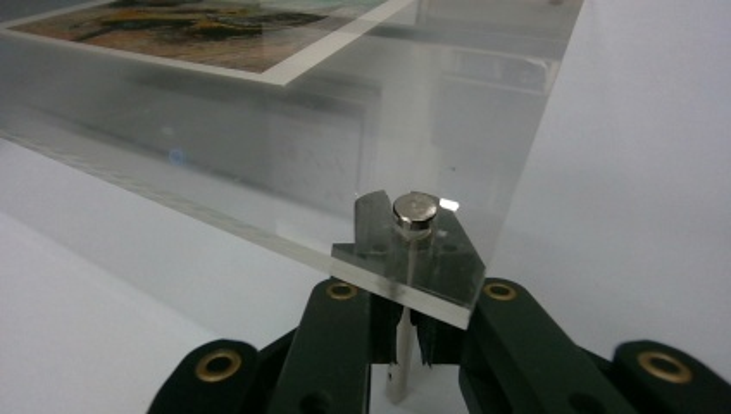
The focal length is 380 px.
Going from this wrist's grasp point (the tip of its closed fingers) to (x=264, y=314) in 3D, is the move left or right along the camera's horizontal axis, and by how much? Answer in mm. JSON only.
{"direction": "left", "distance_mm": 43}

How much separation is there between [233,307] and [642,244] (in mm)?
141

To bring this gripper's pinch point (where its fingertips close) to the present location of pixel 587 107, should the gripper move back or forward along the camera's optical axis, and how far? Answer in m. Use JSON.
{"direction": "forward", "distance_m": 0.052}

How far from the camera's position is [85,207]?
0.174 m

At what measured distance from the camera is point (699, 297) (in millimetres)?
112

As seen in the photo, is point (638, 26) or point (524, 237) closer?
point (524, 237)

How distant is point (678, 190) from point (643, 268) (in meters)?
0.037

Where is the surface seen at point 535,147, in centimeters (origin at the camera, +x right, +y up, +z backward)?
(7.0, 2.4, -15.4)

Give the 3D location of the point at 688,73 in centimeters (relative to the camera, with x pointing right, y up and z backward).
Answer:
(14.6, 6.0, -16.8)

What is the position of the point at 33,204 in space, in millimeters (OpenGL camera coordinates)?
(-160, 1, -180)

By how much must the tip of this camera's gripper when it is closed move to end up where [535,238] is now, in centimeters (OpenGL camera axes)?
(5.1, -0.5, -1.9)

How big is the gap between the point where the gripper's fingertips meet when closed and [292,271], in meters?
0.041

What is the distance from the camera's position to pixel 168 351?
126mm

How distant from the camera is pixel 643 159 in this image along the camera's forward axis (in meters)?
0.144

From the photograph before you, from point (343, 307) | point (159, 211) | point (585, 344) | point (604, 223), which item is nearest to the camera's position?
point (343, 307)

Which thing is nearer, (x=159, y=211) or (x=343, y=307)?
(x=343, y=307)

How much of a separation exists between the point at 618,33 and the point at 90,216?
27.4 centimetres

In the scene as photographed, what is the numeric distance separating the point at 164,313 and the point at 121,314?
1.7 centimetres

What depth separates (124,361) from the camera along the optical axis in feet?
0.412

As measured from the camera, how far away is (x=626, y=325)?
0.110 meters

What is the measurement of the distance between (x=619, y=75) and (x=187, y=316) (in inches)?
8.37

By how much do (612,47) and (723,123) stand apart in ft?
0.207

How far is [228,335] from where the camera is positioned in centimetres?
12.6

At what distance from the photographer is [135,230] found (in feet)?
0.526

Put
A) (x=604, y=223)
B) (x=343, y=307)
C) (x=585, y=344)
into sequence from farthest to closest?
(x=604, y=223) → (x=585, y=344) → (x=343, y=307)

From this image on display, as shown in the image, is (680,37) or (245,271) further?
(680,37)

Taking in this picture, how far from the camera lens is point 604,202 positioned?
0.444 feet
